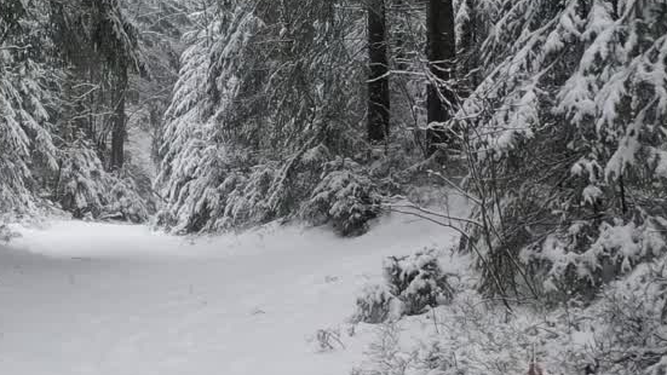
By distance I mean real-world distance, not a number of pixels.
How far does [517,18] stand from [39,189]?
1730cm

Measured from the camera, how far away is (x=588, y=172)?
6.33m

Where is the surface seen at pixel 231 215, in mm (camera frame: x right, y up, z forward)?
(-2026, -553, 15162)

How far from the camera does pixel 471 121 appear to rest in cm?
739

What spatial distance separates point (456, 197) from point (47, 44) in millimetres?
7032

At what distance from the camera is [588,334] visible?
228 inches

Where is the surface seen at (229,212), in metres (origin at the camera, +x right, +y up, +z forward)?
(-2.08, -0.48, 15.22)

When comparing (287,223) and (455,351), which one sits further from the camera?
(287,223)

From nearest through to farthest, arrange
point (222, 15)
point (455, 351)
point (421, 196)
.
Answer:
point (455, 351), point (421, 196), point (222, 15)

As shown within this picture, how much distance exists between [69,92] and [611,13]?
19024mm

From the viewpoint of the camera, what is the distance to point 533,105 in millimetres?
6907

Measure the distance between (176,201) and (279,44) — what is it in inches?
282

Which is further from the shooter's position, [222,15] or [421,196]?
[222,15]

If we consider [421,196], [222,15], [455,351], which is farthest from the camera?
[222,15]

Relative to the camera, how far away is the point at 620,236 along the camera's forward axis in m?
5.96

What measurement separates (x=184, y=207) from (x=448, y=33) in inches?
337

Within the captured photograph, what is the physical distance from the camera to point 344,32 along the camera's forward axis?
13.3 metres

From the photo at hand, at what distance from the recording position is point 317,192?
38.9ft

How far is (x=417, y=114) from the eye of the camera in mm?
11288

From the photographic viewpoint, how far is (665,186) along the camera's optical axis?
523 cm

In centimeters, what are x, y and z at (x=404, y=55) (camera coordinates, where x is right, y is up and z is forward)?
(116, 224, 1327)

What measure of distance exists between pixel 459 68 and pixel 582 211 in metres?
3.88

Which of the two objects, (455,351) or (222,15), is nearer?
(455,351)
